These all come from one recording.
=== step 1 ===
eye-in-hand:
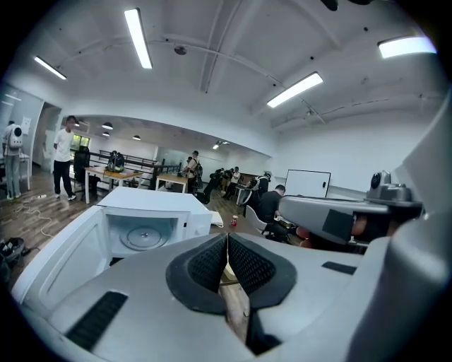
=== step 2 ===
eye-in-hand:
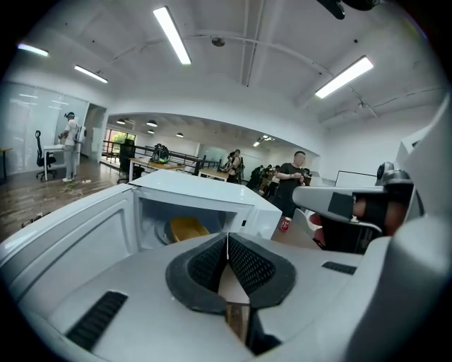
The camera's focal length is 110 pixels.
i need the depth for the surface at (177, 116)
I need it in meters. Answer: 2.71 metres
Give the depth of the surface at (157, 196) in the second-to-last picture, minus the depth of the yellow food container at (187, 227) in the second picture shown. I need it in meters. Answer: 0.09 metres
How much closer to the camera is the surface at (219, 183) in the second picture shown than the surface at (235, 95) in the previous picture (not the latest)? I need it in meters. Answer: 2.13 metres
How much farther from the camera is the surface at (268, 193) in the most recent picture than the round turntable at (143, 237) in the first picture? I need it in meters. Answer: 4.14 metres
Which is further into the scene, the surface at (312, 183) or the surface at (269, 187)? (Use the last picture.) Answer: the surface at (269, 187)
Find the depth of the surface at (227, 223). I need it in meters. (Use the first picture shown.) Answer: 0.94 metres
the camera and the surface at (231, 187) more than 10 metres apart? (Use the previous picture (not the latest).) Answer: no
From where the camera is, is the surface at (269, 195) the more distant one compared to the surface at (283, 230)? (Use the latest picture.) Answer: yes
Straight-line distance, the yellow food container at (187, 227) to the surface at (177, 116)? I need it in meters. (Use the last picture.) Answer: 3.38 metres
